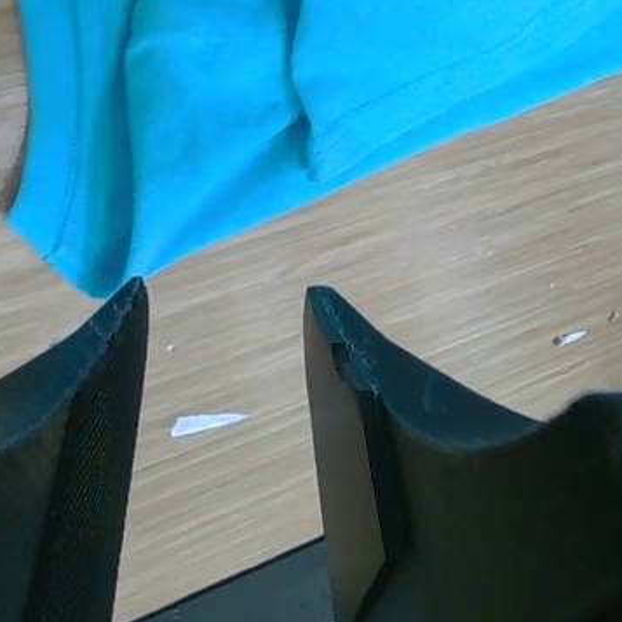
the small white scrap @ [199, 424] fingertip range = 7 inches
